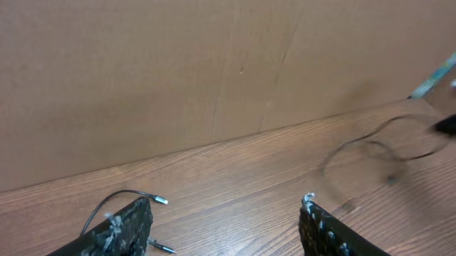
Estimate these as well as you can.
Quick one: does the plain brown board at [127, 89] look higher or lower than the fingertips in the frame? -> Higher.
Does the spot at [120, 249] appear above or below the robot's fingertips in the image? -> Below.
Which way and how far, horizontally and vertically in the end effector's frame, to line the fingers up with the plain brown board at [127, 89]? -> 179 millimeters left, 46 millimeters down.
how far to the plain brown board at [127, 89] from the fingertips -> Roughly 374 millimeters.
